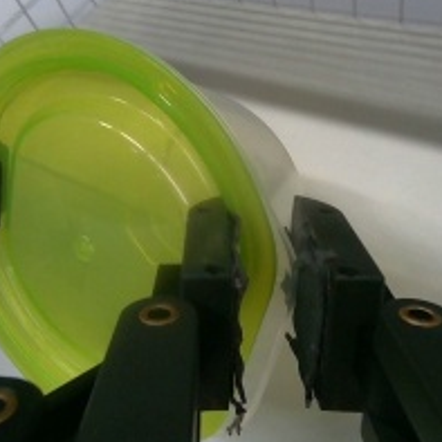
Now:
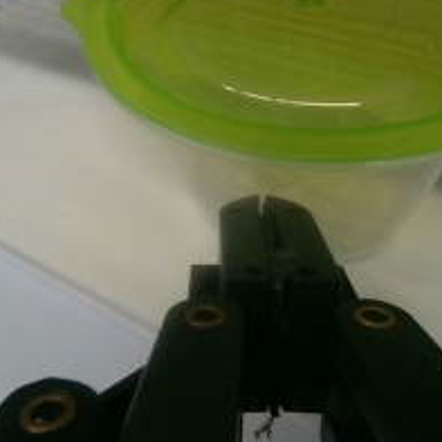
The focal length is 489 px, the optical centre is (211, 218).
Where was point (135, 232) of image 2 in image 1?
hidden
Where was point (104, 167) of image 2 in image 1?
hidden
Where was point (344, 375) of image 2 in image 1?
on the gripper
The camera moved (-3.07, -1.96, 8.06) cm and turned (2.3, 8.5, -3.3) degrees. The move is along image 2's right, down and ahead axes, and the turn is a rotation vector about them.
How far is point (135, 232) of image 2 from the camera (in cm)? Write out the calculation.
Match in image 1: hidden, so can't triangulate
Depth by eye ≈ 15.3 cm
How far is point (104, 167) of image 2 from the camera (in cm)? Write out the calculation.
Match in image 1: hidden, so can't triangulate
Depth by eye ≈ 17.2 cm
